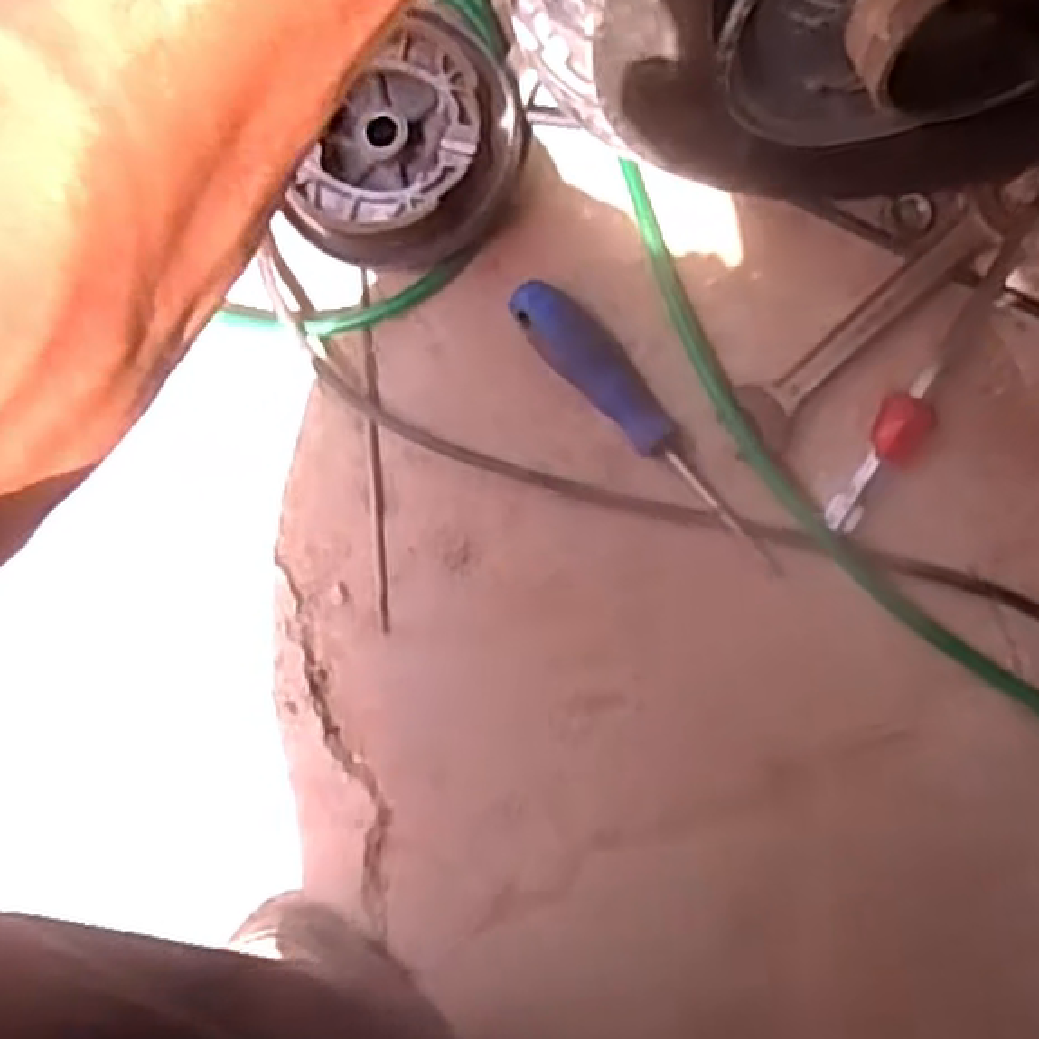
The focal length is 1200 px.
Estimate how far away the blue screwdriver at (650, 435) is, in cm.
57.3
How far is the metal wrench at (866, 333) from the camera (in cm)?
57.8
